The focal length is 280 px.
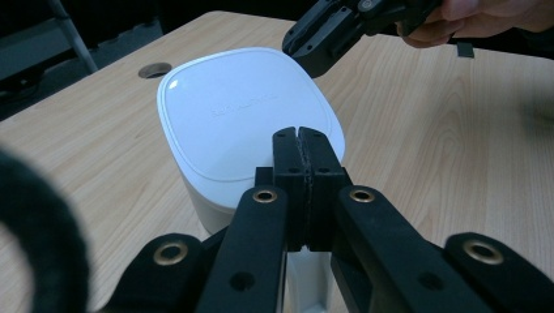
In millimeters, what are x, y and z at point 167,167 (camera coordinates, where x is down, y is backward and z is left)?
(11, -281, 109)

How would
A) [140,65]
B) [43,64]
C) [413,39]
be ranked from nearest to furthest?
[413,39] → [140,65] → [43,64]

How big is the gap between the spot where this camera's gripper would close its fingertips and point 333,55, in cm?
8.8

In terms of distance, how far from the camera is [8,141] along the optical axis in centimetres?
32.4

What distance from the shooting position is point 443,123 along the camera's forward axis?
31.0cm

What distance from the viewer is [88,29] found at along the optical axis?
1599 millimetres

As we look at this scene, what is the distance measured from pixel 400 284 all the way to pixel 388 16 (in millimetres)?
153

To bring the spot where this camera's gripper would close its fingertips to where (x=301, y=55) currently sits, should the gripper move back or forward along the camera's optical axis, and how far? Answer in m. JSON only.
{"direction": "forward", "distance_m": 0.054}

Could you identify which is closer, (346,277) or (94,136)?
(346,277)

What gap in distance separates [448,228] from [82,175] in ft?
1.094

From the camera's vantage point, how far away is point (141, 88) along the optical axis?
1.291ft

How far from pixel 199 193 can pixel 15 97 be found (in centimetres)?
212.5

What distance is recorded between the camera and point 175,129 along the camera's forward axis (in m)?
0.125

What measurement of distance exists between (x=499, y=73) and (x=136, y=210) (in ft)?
1.537

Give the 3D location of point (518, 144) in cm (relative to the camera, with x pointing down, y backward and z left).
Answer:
(-1.3, -28.0, -23.9)

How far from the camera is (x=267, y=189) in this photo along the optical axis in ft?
0.263

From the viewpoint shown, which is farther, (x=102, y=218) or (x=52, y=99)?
(x=52, y=99)

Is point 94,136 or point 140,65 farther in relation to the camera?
point 140,65

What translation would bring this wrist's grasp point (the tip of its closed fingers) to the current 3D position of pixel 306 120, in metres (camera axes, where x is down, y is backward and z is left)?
(-0.019, -0.020, -0.004)

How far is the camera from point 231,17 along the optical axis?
57.1 cm

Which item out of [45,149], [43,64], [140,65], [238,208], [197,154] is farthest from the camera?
[43,64]

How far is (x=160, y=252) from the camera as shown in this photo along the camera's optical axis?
6.1 centimetres

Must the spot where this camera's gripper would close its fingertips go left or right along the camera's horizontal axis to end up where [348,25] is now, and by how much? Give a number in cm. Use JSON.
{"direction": "right", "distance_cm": 3.1}

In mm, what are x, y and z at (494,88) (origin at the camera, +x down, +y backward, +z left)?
(-86, -353, -273)

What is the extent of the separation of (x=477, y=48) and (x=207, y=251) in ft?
1.719

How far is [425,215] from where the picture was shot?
0.228 meters

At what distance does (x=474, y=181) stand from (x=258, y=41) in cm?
38.5
